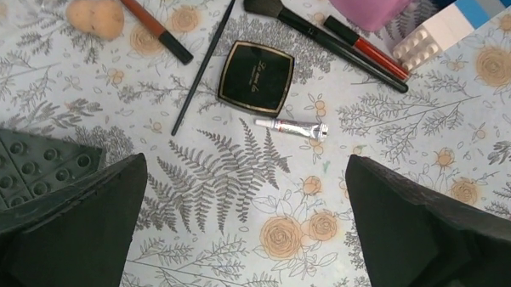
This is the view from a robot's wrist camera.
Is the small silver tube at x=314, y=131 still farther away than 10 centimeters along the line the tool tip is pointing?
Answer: yes
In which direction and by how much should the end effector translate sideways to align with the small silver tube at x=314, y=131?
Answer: 65 millimeters right
